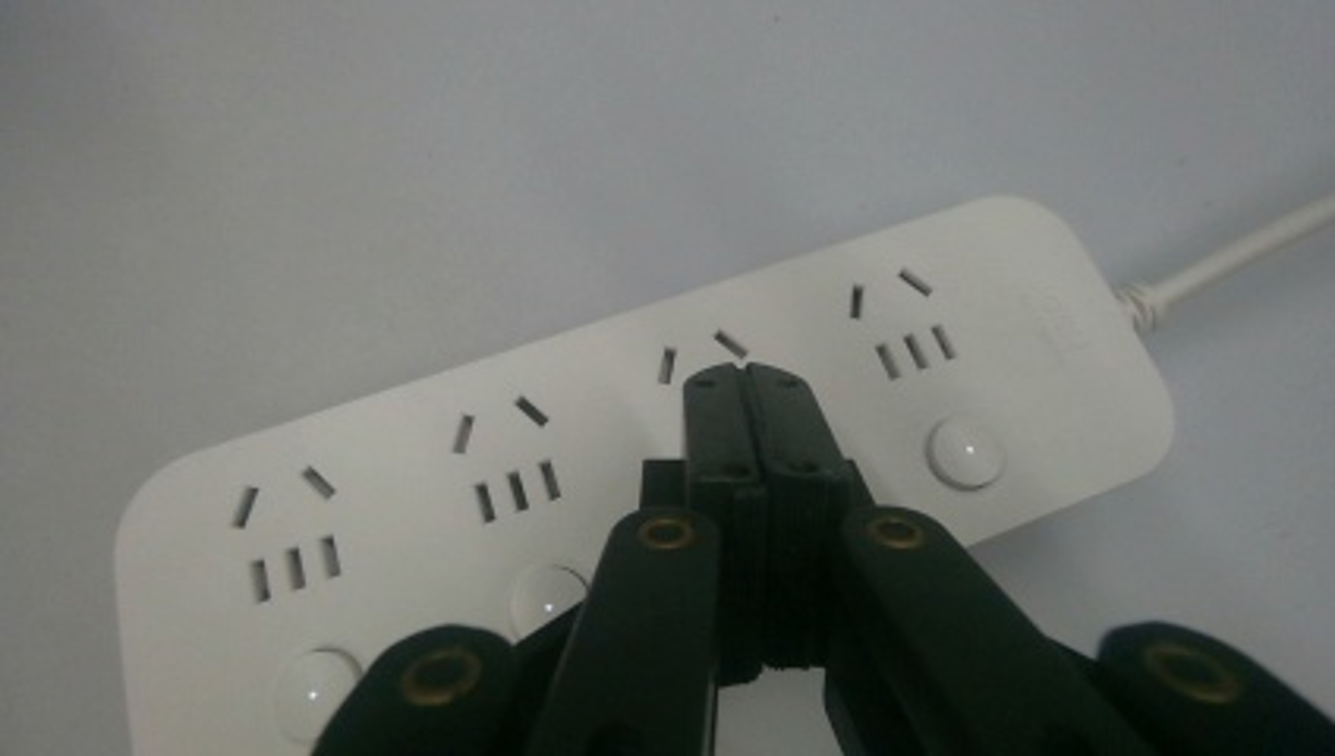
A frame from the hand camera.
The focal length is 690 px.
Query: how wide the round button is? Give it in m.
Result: 0.015 m.
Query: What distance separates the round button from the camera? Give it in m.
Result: 0.132 m.
